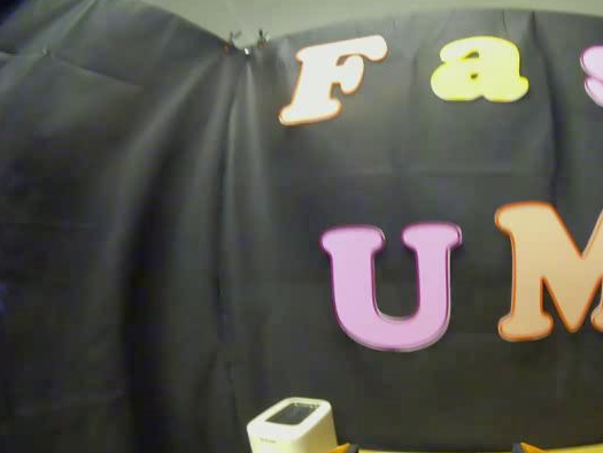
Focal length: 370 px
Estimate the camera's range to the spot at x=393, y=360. It's about 73.6 centimeters away.
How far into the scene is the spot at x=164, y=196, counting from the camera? I'd estimate 86.8 centimeters.
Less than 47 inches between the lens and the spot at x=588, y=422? Yes
